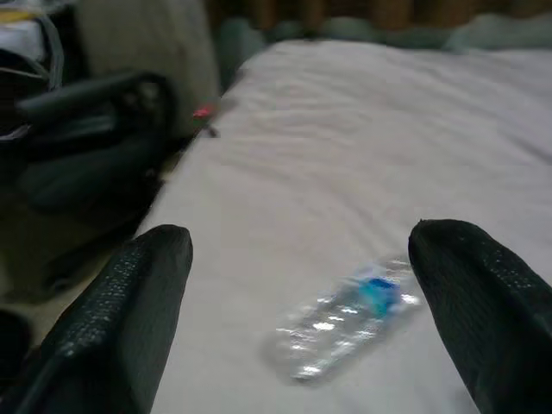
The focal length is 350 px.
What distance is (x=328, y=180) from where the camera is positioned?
538mm

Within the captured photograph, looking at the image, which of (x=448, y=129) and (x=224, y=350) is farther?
(x=448, y=129)

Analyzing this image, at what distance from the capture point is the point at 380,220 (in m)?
0.471

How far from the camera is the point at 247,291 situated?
0.400m

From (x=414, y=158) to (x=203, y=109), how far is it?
15.88 inches

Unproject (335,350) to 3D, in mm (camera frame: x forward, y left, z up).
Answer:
(345, -56, -143)

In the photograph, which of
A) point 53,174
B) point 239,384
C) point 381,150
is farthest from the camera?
point 53,174

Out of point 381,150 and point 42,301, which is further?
point 42,301

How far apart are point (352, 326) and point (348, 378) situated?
0.050 metres

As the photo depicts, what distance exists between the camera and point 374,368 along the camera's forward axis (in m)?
0.334

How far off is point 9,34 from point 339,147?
70.5 centimetres

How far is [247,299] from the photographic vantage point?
1.288 feet

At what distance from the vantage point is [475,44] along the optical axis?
2.934 feet

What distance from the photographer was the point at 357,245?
0.440 m

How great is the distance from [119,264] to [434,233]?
74 millimetres

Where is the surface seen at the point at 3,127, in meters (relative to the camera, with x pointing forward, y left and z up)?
(0.751, 0.596, 0.173)

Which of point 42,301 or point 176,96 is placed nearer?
point 176,96

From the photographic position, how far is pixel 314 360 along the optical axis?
340 millimetres

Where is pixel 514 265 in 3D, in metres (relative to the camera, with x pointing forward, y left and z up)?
(0.067, -0.046, -0.011)

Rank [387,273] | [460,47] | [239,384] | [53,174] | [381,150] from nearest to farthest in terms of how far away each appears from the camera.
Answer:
[239,384] < [387,273] < [381,150] < [53,174] < [460,47]

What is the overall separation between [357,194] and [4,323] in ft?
2.752

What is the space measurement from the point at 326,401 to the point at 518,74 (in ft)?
2.787

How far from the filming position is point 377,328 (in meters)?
0.360
